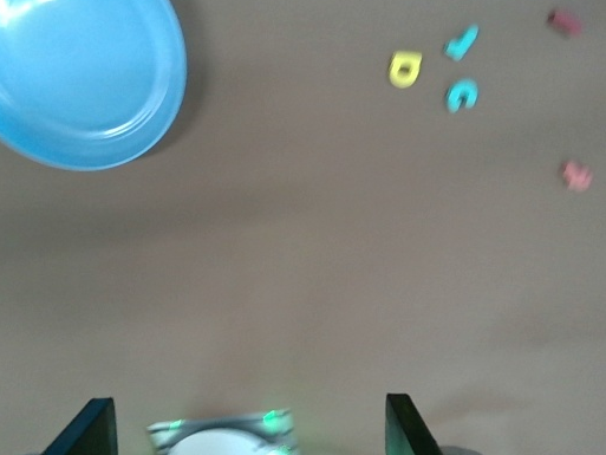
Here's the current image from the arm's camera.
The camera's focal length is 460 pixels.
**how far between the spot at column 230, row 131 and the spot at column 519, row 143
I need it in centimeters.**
~27.6 centimeters.

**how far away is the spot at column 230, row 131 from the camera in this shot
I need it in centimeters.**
~42.6 centimeters.

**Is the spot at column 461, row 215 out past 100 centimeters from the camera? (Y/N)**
N.

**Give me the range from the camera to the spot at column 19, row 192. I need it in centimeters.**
~44.2 centimeters.

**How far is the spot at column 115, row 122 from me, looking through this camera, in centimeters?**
~40.7 centimeters.

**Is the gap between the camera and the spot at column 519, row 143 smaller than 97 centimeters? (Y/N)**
Y.

